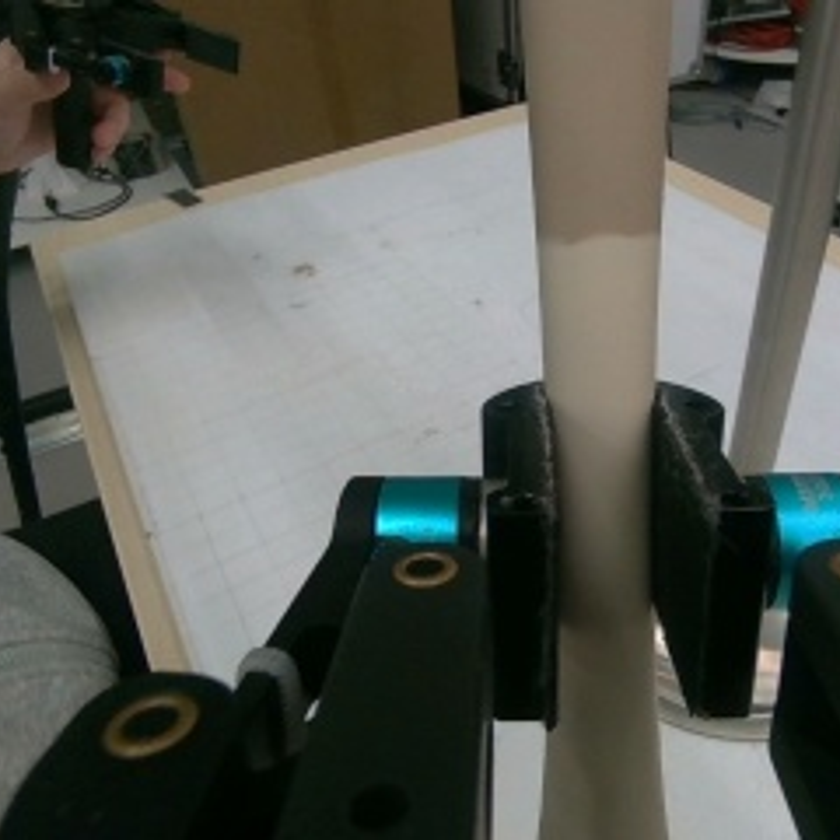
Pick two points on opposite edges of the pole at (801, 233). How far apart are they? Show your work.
True size ≈ 1.6 cm
Opposite edges: (771, 227), (826, 239)
Apparent size = √((826 - 771)² + (239 - 227)²) = 56 px
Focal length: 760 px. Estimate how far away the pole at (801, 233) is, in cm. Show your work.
Depth = focal length · true size / apparent size = 760 · 1.6 / 56 = 21.7 cm
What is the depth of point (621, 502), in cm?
9.5
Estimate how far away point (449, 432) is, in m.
0.455
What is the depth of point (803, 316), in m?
0.250
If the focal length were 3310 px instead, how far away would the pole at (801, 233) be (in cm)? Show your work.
Depth = focal length · true size / apparent size = 3310 · 1.6 / 56 = 94.6 cm
